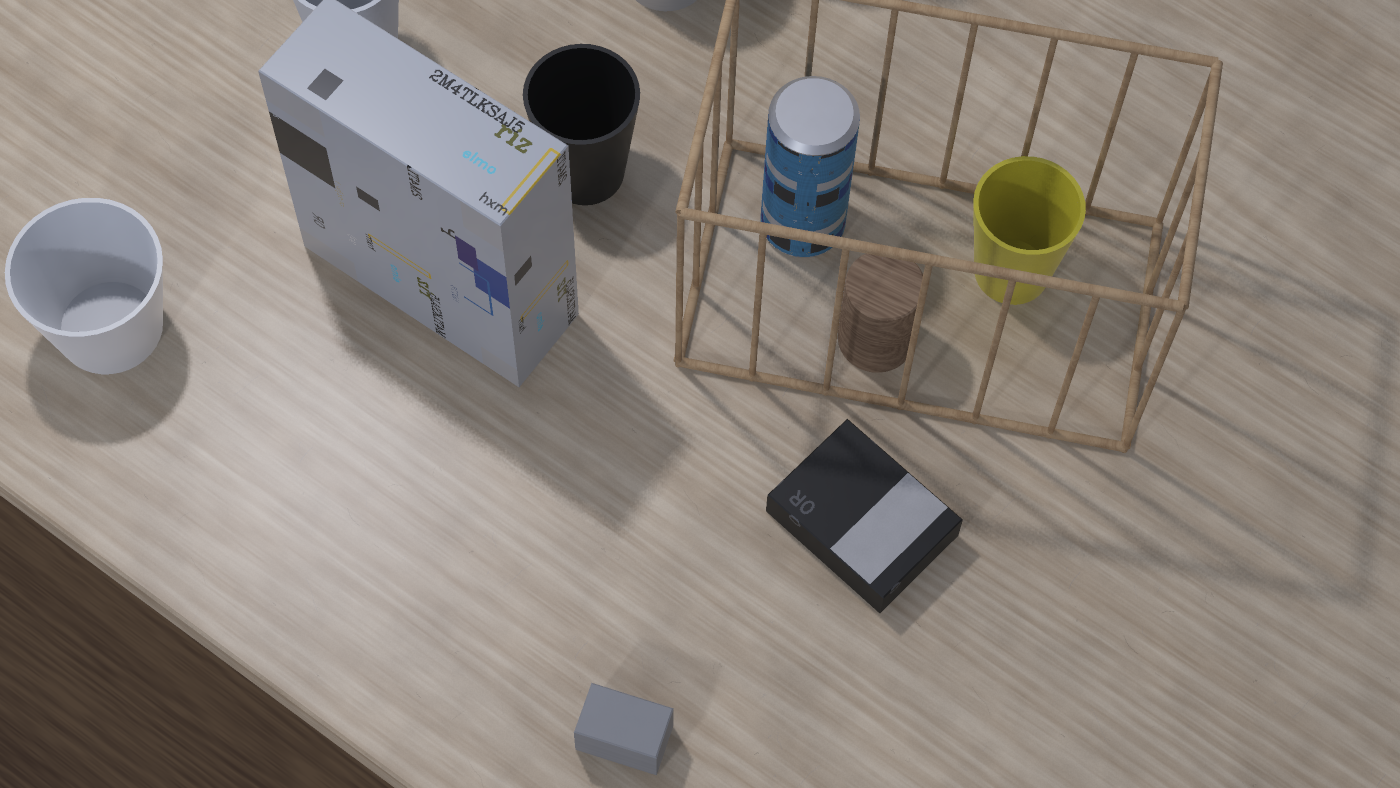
How far is the cup at 586,110 from me, looking through this camera? Roughly is fine.
Answer: I'd estimate 1.6 metres.
From the camera, how far is the cylinder at 878,312? Roughly is fine.
Answer: I'd say 1.5 metres.
Camera distance of point 69,406? Roughly is fine.
Answer: 1.5 metres.
Could you estimate how far the can at 809,161 is from the camera? Roughly is fine.
Answer: Around 1.5 metres.
Tell me the distance between the cup at 586,110 and the can at 809,161. Roughly is fine.
Answer: I'd say 0.2 metres.
Can you estimate how far point 69,406 is from the cylinder at 878,312? Roughly is fine.
Answer: Roughly 0.5 metres.
I want to know how far point 555,347 is from the camera. Roughly is fine.
Answer: I'd estimate 1.6 metres.
Work out which of point 403,188 and point 654,72 is closer to the camera.
Answer: Point 403,188, it seems.
